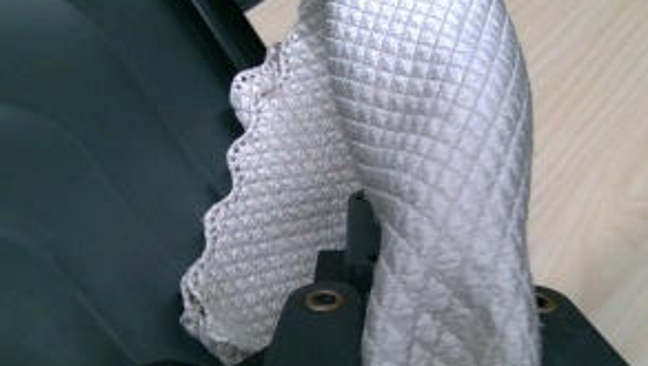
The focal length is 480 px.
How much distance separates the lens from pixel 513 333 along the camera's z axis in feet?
0.203

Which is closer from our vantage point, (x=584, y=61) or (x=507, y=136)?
(x=507, y=136)

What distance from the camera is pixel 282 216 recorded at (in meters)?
0.142

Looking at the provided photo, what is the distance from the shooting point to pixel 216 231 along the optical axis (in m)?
0.154

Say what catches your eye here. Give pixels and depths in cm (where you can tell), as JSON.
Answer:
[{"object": "cloth", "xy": [424, 158], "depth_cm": 7.4}, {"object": "tray", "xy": [25, 158]}]

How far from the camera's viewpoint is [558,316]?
74mm

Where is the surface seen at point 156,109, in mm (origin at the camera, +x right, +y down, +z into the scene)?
(-56, -24, 168)

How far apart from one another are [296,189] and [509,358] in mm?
85

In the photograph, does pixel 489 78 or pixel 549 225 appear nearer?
pixel 489 78

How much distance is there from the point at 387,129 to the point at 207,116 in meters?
0.099

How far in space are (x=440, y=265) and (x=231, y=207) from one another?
0.096 metres

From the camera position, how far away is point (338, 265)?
96 mm

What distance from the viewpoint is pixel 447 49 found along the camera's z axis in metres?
0.079

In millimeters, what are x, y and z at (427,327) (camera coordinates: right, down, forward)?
(15, 20, 66)

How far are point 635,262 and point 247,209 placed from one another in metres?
0.231

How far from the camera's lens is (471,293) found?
0.065m

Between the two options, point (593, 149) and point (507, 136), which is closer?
point (507, 136)

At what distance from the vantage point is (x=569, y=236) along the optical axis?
0.274 m
